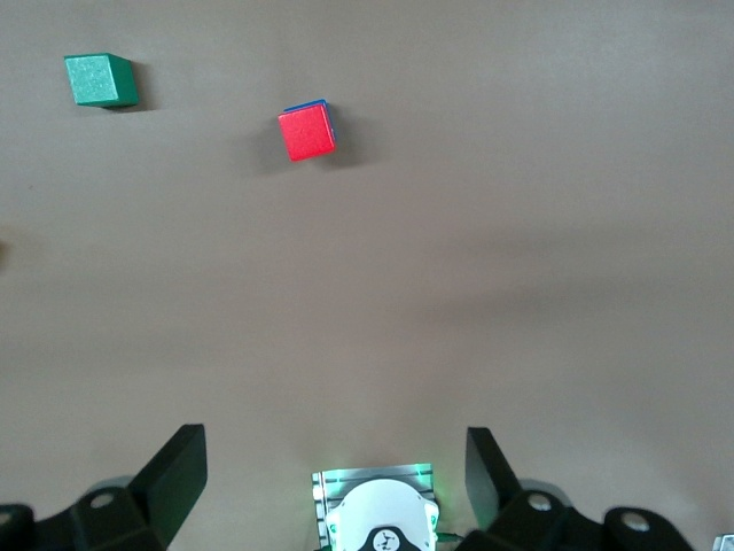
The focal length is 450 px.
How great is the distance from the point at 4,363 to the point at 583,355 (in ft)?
2.773

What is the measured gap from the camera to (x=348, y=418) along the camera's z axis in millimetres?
681

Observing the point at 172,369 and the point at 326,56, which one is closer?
the point at 326,56

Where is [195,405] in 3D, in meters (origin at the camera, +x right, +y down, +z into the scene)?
(-0.261, 0.192, 0.662)

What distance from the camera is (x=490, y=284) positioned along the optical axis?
627mm

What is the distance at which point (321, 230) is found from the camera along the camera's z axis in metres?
0.592

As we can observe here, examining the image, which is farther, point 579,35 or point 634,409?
point 634,409

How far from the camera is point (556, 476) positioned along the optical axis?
0.735 metres

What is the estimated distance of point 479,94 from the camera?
1.809 ft

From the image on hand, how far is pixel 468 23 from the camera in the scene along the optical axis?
1.730 feet

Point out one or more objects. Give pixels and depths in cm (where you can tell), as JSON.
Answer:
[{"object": "red block", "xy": [307, 134], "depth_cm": 48.7}, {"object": "blue block", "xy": [303, 106]}]

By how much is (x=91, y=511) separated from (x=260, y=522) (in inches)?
28.93

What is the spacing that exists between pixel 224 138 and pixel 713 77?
0.624m

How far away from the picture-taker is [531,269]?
0.623m

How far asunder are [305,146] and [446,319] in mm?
312

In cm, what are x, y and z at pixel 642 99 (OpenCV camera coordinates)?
(34.9, -22.8, 56.3)

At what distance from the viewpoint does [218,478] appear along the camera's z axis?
2.306 ft

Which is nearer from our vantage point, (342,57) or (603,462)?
(342,57)
